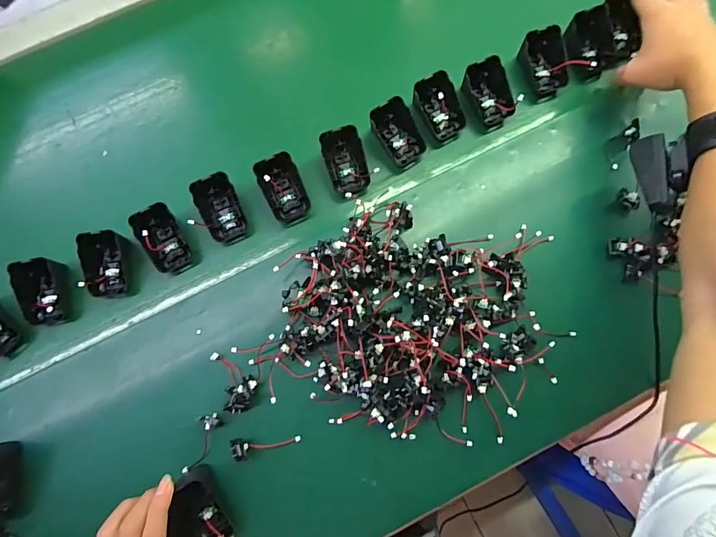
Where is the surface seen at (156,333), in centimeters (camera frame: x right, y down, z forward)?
(-21.7, 6.9, 43.4)

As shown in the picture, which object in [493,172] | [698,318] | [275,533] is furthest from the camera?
[493,172]

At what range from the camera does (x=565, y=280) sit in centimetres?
45.0

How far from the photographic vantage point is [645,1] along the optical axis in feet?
1.410

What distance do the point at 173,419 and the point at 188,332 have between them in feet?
0.299

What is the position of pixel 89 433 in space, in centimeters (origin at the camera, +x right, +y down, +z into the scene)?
(-28.5, 17.5, 42.6)

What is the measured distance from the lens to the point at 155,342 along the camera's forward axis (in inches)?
17.07

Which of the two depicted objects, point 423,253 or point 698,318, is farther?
point 423,253

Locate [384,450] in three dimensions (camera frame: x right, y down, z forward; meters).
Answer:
(0.025, 0.181, 0.408)

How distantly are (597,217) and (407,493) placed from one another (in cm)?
35.2

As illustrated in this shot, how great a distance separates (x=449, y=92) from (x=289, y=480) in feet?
1.480

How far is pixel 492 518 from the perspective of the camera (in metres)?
1.084

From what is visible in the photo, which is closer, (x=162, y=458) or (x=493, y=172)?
(x=162, y=458)

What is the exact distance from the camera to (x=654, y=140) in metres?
0.396

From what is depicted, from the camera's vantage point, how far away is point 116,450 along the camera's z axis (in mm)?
426

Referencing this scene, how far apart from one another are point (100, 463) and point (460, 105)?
560 mm

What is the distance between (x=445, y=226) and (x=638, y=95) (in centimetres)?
28.8

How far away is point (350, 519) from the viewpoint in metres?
0.406

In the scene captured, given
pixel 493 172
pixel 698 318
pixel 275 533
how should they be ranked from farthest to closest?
pixel 493 172 > pixel 275 533 > pixel 698 318

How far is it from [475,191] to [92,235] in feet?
1.366

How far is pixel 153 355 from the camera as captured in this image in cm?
43.2

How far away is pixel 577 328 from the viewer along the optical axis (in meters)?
0.437

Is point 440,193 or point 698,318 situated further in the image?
point 440,193
